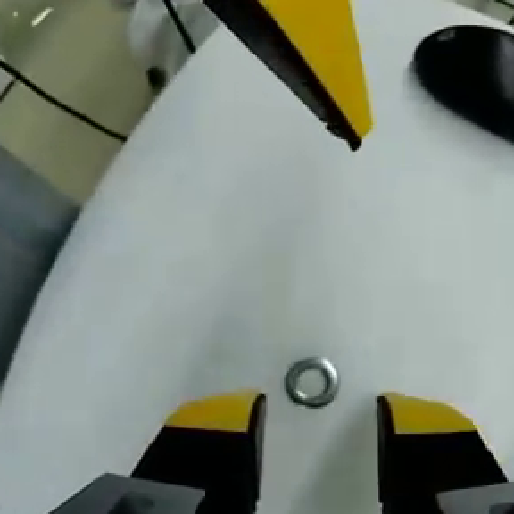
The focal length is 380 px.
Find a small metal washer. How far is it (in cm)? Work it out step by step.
Location: (309, 366)
Endpoints: (286, 382), (338, 382)
Apparent size = 338 - 286 = 52 px
True size ~ 1.9 cm
Depth = focal length * true size / apparent size = 380 * 1.9 / 52 = 13.9 cm
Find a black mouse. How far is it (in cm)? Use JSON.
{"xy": [482, 72], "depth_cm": 15.9}
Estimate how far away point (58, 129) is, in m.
1.160
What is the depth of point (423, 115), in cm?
17.8
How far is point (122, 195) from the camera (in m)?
0.165
